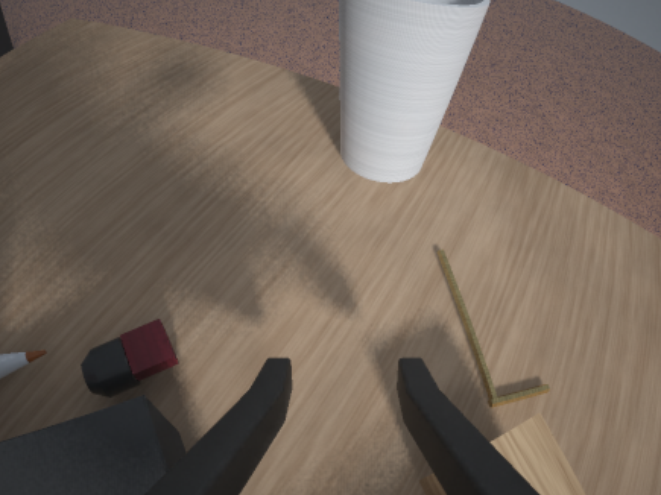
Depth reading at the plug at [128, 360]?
Estimated at 14 centimeters.
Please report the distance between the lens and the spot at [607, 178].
That's 143 centimeters.
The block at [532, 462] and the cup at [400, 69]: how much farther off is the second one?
By about 6 centimeters.
